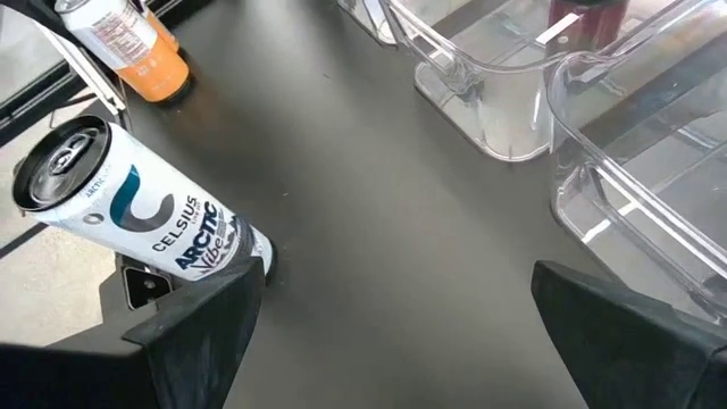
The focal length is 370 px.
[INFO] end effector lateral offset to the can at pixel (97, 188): Left by 5.2 inches
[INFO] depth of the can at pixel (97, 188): 6.6 inches
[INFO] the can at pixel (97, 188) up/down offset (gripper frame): Up by 0.2 inches
